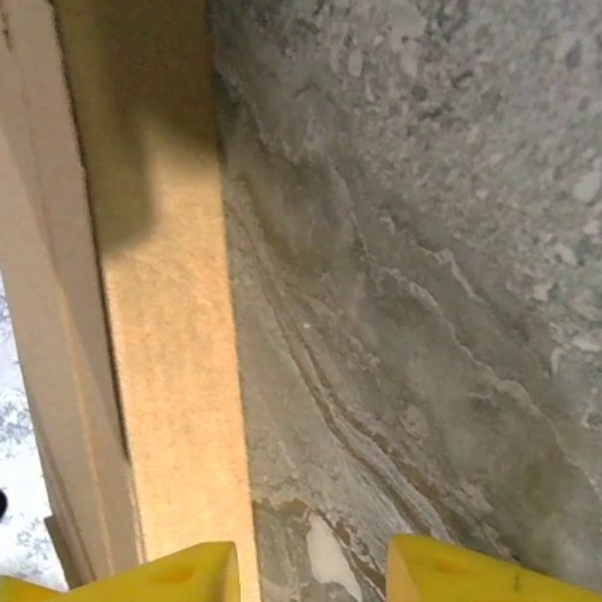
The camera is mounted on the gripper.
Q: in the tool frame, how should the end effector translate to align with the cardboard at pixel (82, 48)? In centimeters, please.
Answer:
4.4 left; 7.0 up
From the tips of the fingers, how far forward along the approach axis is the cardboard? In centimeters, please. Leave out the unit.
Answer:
6.3
